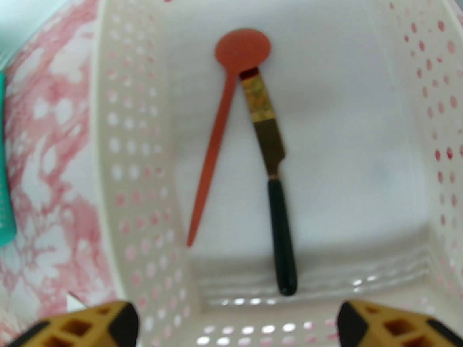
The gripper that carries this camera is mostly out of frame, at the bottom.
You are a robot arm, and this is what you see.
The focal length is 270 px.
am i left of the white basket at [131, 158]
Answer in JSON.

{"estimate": false}

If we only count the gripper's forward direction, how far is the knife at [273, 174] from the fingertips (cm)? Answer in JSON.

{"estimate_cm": 10.7}

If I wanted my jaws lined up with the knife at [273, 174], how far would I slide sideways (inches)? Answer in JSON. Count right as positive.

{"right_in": 0.8}

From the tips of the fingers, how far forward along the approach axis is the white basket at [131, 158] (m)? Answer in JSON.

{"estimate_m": 0.081}

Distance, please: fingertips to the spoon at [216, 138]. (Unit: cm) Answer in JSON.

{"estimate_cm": 13.2}

